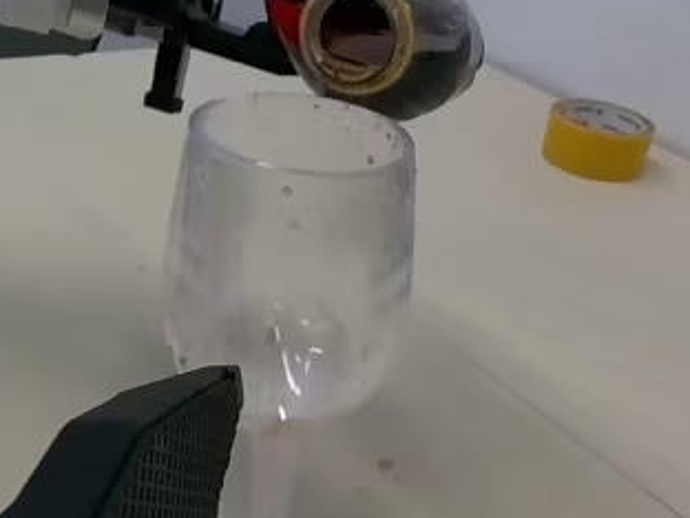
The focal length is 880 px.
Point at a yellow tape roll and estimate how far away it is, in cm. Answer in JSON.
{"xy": [600, 142], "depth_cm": 68.7}
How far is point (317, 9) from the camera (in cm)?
26.8
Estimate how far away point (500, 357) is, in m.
0.459
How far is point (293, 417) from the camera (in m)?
0.248
